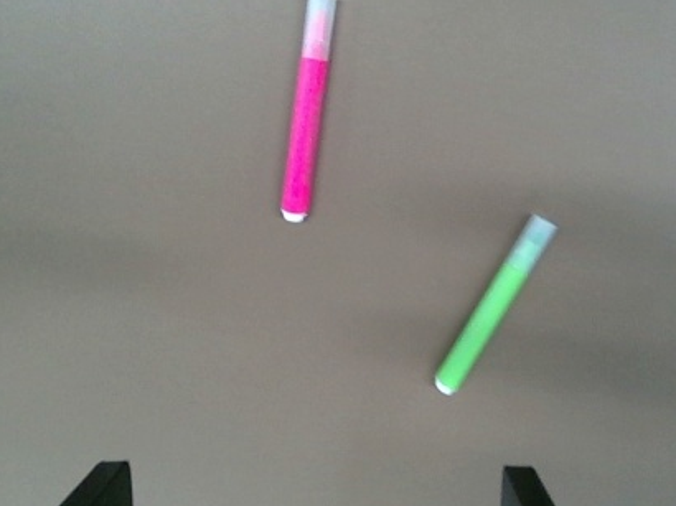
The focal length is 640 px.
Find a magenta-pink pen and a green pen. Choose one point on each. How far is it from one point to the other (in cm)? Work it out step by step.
Magenta-pink pen: pixel (302, 152), depth ≈ 37.9 cm
Green pen: pixel (536, 234), depth ≈ 39.4 cm
Offset across the image ≈ 15.1 cm
Depth offset = 39.4 − 37.9 = 1.5 cm
Straight-line distance = √(offset across the image² + depth offset²) = √(15.1² + 1.5²) = 15.2 cm
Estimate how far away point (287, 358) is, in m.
0.432
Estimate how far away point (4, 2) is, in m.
0.369
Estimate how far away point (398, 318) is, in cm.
42.1
